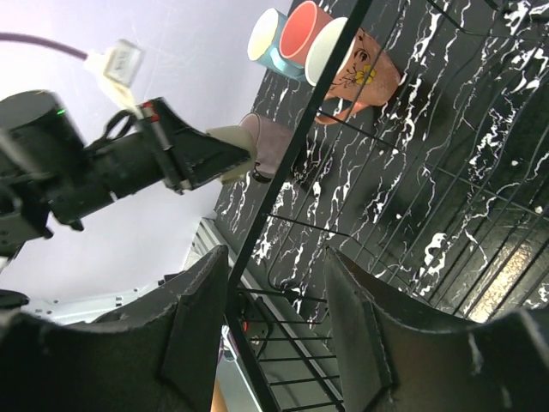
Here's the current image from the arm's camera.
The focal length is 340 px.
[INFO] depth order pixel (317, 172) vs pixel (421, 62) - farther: pixel (317, 172)
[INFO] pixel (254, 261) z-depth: 62.1 cm
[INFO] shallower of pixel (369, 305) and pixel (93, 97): pixel (369, 305)
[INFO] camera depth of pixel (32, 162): 27.8 cm
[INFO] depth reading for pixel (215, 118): 76.3 cm
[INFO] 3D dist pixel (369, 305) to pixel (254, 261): 54.8 cm
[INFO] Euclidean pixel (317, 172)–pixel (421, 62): 20.3 cm
